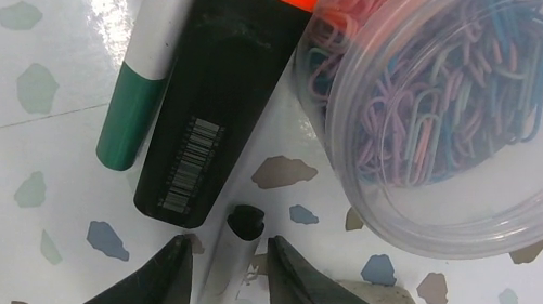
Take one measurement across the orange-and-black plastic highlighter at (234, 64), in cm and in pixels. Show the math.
Actual span ≈ 2.7 cm
Opposite edges: (179, 40), (275, 83)
Span in pixels = √((275 − 179)² + (83 − 40)²) = 105 px
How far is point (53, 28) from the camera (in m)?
0.115
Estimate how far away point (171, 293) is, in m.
0.103
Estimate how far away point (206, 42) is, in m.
0.104
